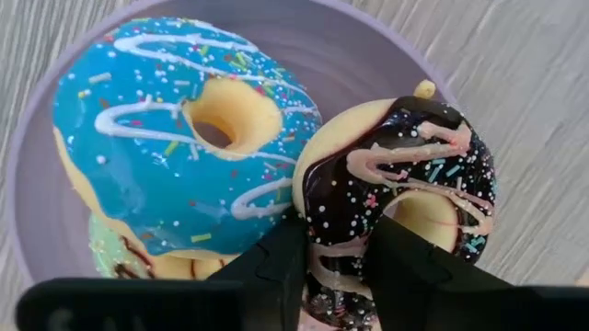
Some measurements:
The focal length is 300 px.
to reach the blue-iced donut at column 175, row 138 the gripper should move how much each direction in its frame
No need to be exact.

left: 4 centimeters, then up: 4 centimeters, then back: 2 centimeters

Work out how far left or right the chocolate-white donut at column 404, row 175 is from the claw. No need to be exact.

right: 2 centimeters

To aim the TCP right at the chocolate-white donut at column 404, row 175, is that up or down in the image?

up

